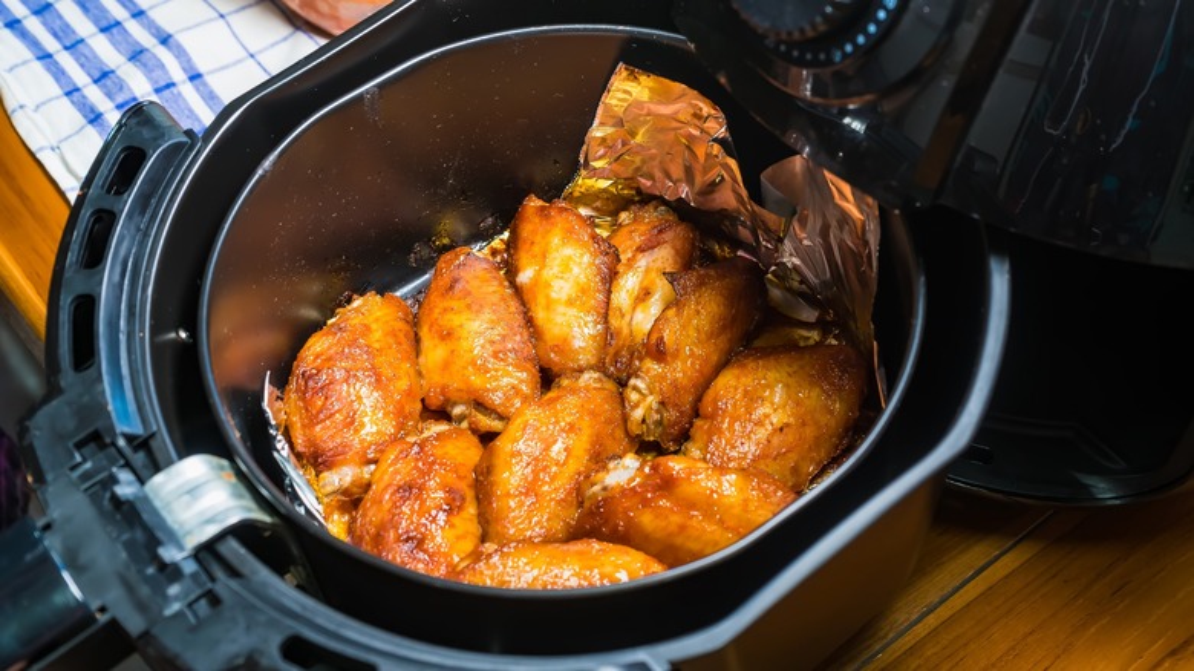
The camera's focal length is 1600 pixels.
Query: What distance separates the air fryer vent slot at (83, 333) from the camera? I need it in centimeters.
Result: 43.5
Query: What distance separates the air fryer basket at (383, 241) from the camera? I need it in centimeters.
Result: 55.3
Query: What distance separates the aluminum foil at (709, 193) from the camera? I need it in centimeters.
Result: 54.2
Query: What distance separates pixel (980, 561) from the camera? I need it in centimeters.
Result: 50.6
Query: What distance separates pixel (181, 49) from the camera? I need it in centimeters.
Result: 61.5
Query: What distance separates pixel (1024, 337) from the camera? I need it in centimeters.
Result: 47.2
